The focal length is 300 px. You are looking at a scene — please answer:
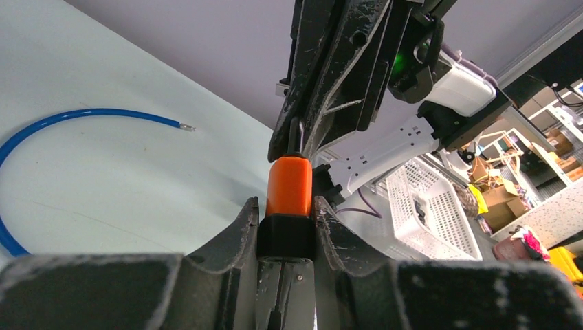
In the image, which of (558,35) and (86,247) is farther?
(558,35)

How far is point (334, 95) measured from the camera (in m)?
0.183

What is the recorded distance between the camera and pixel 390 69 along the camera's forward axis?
0.197 metres

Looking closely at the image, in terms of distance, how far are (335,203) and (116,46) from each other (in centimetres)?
59.4

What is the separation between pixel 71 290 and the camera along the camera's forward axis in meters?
0.033

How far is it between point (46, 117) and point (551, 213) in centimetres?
407.6

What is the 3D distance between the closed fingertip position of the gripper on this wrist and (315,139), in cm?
4.6

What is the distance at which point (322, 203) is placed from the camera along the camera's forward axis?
0.127m

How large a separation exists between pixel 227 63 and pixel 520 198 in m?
3.697

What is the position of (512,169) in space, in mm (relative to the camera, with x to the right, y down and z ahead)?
(2868, 53, 3839)

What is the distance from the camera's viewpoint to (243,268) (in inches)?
2.81

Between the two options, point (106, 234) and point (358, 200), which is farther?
point (358, 200)

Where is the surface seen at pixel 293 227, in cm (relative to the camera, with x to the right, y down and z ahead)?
(0.0, 2.4, 11.5)

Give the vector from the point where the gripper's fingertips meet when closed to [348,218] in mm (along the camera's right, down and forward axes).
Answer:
(142, 117, 605)

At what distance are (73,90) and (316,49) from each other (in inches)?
21.72

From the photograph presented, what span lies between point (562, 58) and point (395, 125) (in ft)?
1.464

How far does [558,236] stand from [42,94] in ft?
13.992

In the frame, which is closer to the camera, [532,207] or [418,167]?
[418,167]

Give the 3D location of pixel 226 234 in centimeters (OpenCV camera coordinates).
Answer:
(-2.2, 2.2, 9.5)

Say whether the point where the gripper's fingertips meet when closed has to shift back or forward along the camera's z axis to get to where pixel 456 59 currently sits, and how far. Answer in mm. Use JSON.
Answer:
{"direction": "forward", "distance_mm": 235}

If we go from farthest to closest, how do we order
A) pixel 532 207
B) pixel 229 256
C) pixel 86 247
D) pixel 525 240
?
pixel 532 207 → pixel 525 240 → pixel 86 247 → pixel 229 256

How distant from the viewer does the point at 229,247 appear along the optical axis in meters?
0.083

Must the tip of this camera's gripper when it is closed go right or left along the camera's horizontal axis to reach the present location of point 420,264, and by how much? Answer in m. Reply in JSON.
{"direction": "right", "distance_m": 0.016}

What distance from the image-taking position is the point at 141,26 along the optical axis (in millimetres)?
720

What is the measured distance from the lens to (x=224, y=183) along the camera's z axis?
1.966 ft

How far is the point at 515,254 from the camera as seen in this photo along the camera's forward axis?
2962 mm

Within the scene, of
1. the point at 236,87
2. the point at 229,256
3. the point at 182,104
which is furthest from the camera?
the point at 236,87
